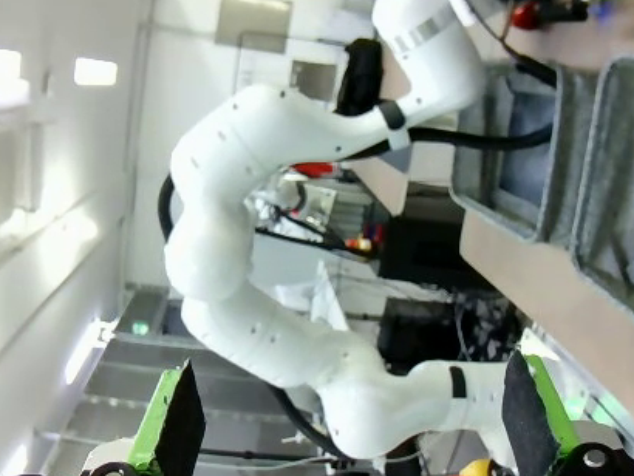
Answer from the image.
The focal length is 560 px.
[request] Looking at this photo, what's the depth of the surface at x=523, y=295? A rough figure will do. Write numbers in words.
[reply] Seventy-eight centimetres.
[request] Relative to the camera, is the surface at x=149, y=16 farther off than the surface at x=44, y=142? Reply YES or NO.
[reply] YES.
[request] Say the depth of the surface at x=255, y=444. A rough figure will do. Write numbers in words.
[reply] Three hundred ninety-one centimetres.
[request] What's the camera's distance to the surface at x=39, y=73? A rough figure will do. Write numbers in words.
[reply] Two hundred ninety-four centimetres.
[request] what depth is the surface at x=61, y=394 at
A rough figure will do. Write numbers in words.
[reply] Three hundred seventy-four centimetres.
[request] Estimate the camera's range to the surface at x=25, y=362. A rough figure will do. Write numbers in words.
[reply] Three hundred fifteen centimetres.
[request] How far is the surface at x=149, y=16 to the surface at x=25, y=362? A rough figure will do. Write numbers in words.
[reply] Three hundred thirty-nine centimetres.
